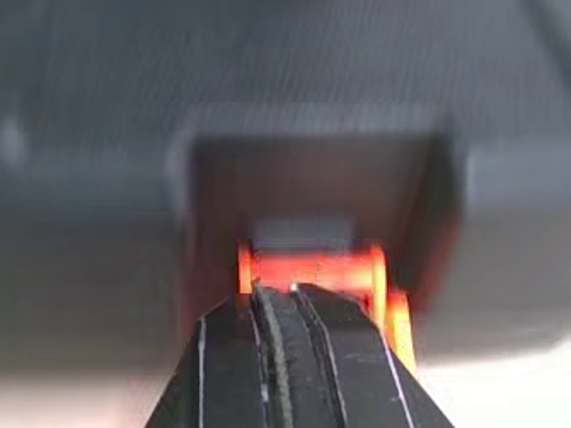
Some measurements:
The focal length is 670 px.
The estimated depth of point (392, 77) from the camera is 9 cm.
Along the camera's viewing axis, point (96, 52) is 9 cm out.
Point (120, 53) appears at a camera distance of 9 cm.
